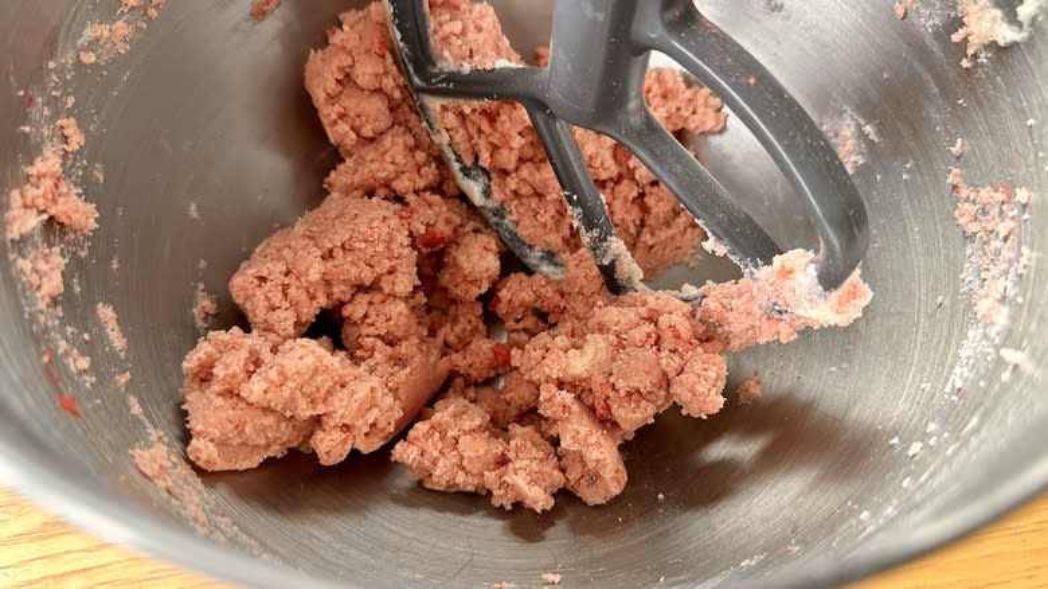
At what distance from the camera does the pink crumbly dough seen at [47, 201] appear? about 33.2 centimetres
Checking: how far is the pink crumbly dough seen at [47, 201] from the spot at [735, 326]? about 16.7 centimetres
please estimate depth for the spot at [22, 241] about 32.4 centimetres
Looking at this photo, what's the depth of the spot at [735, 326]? about 37.0 centimetres
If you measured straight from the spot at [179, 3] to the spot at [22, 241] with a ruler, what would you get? about 8.1 centimetres
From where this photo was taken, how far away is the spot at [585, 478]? about 36.3 centimetres
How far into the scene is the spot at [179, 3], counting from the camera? about 37.1 centimetres
